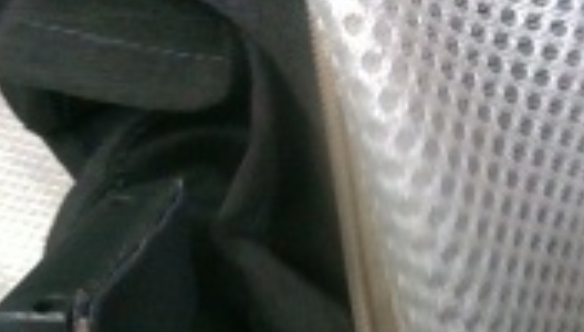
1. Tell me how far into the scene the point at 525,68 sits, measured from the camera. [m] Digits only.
0.103
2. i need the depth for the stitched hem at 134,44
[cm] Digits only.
16.7
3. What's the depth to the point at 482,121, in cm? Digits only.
9.8
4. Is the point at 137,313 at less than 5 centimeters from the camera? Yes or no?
No
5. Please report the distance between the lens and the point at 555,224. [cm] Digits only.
10.1
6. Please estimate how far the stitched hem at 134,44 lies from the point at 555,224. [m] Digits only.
0.105
